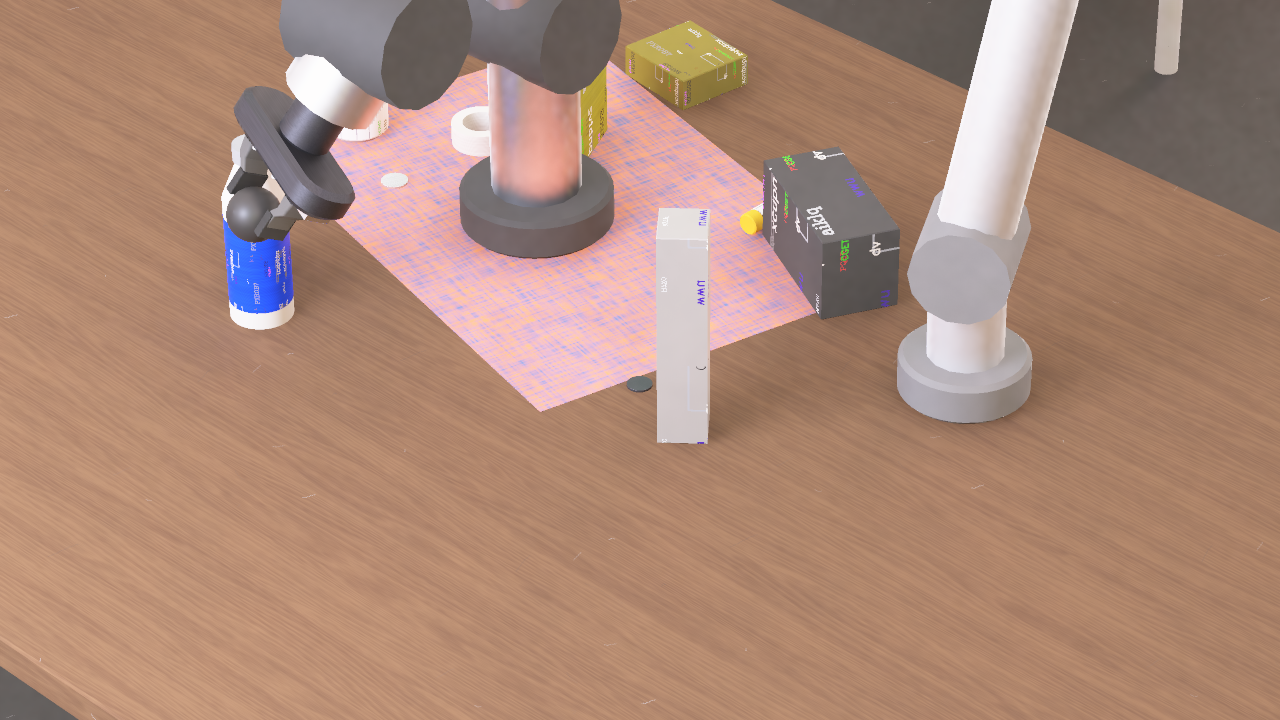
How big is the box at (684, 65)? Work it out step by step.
Physical size ≈ 8.5 cm
Opposite edges: (641, 83), (732, 46)
Apparent size = √((732 - 641)² + (83 - 46)²) = 98 px
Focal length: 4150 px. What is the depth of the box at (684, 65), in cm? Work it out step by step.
Distance from the camera = focal length · physical size / apparent size = 4150 · 8.5 / 98 = 359.9 cm
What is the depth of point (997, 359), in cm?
317.8
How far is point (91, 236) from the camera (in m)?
3.41
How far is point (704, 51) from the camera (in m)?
3.59
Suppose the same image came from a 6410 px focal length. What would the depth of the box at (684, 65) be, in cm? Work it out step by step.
Distance from the camera = focal length · physical size / apparent size = 6410 · 8.5 / 98 = 556.0 cm
